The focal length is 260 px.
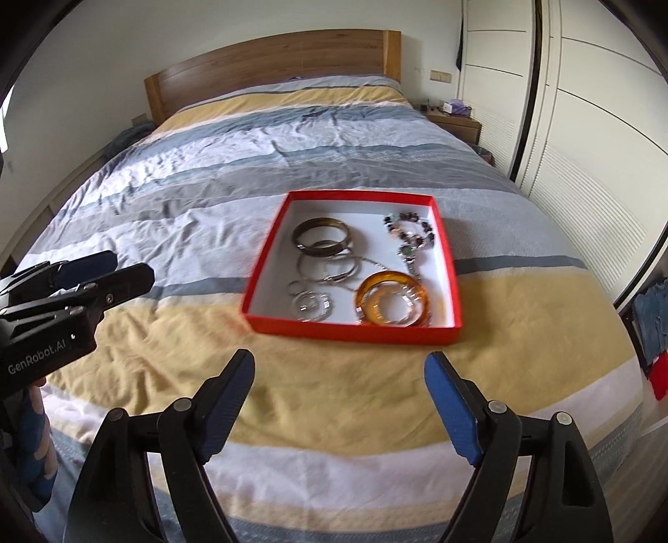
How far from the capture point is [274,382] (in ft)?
0.70

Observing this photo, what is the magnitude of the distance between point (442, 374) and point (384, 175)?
1.381ft

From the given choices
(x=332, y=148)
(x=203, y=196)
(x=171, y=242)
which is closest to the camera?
(x=171, y=242)

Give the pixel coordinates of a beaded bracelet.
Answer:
[411,223]

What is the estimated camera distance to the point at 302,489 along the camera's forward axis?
5.88 inches

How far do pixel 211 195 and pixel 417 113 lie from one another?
0.92m

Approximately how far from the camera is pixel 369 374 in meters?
0.22

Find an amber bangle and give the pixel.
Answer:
[392, 298]

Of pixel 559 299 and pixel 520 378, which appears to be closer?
pixel 520 378

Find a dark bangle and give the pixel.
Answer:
(319, 235)

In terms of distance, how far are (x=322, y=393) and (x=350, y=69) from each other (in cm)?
186.4

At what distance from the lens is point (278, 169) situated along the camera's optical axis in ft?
1.63

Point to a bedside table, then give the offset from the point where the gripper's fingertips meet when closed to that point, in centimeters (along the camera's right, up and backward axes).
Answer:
(454, 121), offset (73.7, 108.6, -116.6)

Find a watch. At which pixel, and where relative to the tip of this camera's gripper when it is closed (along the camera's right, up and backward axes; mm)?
(407, 252), offset (81, 75, -176)

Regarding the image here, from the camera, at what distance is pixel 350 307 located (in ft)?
0.89

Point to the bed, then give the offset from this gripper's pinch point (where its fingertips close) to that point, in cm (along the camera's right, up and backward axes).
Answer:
[250, 166], offset (-21.0, 31.0, -39.9)

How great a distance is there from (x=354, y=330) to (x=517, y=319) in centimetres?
18.6

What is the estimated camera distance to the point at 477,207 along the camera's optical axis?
0.38 m

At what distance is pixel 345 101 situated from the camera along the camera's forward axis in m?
1.08

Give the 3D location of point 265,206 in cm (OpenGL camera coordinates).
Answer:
(-12.2, 12.9, -39.6)

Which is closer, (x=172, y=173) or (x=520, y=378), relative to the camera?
(x=520, y=378)

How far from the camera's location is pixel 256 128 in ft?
2.60

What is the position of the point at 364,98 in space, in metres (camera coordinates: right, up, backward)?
(0.125, 0.972, -1.084)
